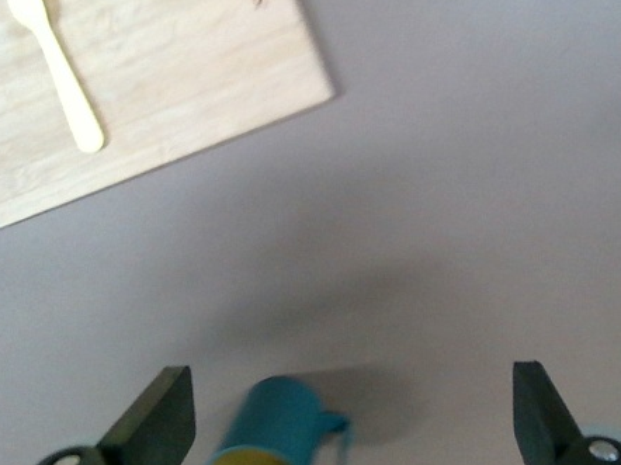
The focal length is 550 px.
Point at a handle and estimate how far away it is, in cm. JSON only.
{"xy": [86, 129], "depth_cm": 43.2}
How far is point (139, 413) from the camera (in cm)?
12.1
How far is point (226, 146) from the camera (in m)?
0.450
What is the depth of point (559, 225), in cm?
45.6
